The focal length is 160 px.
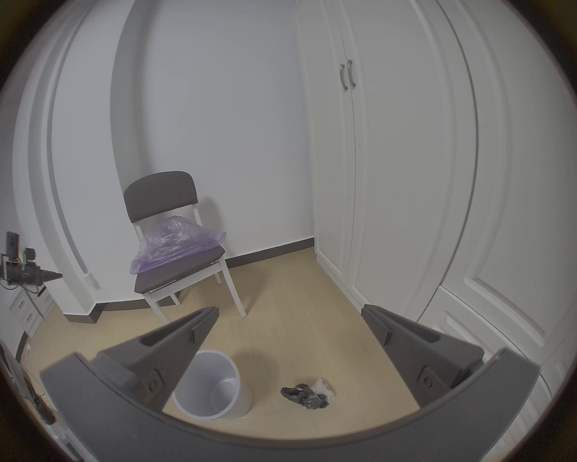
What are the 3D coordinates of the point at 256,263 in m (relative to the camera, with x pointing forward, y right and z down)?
(1.216, -0.249, 0.254)

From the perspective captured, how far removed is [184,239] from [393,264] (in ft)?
2.538

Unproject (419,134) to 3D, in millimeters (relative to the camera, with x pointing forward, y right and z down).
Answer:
(266, 316, -234)

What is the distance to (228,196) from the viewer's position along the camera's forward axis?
99.1 cm

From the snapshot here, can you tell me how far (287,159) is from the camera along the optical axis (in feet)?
3.330

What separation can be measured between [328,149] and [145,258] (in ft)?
3.022

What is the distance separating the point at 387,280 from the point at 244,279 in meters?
0.890

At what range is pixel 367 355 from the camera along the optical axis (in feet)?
1.689

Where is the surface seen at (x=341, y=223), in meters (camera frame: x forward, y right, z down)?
(0.716, 0.256, -0.038)

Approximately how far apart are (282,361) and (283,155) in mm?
1165

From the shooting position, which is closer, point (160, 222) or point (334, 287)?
point (160, 222)

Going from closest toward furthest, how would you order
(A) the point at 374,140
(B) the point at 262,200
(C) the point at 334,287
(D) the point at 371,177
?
(A) the point at 374,140 → (D) the point at 371,177 → (C) the point at 334,287 → (B) the point at 262,200

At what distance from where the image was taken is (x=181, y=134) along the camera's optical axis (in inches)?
29.36

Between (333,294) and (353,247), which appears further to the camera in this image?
(333,294)

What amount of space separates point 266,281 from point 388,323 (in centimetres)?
101.6

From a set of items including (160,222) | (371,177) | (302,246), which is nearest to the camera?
(371,177)

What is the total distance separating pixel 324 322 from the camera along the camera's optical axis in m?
0.709

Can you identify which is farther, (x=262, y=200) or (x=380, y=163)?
(x=262, y=200)

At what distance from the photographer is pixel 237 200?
1020 mm

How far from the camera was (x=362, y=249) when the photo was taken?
606 millimetres

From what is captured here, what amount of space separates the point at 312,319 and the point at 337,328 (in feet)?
0.440

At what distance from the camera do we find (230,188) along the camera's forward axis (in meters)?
0.974

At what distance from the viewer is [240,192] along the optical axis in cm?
100.7
